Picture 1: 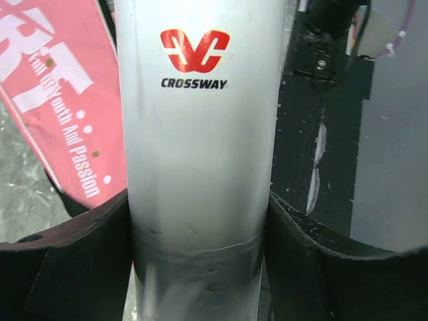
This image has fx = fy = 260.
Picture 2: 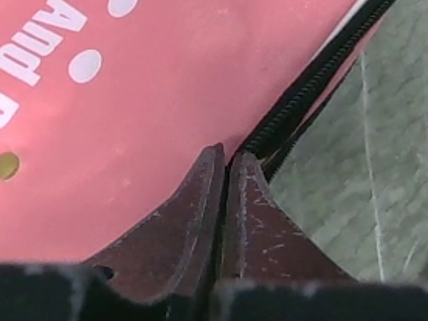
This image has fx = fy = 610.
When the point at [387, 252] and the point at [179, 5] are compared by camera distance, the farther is the point at [387, 252].
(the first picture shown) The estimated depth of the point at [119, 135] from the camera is 321 mm.
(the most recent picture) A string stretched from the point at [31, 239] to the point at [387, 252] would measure 196 mm.
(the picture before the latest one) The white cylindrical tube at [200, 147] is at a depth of 86 mm.
